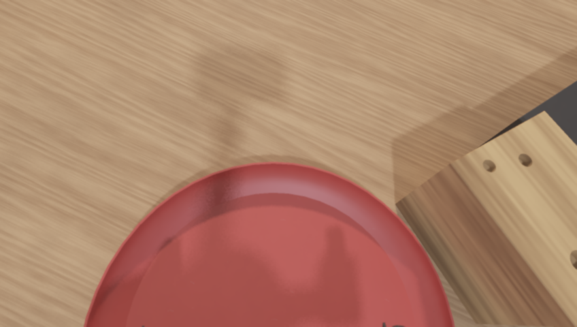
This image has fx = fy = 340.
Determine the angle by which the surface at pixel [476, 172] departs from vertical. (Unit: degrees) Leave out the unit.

90

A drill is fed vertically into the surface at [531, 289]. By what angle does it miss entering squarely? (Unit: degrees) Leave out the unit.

90

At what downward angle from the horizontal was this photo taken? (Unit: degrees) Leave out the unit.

65

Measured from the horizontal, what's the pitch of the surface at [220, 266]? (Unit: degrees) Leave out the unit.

0

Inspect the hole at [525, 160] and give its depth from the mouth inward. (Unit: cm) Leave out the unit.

0.5

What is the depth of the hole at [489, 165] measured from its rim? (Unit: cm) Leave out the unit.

0.4

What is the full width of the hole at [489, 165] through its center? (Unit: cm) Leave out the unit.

0.7

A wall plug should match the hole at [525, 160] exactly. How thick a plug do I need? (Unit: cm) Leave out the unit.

0.7

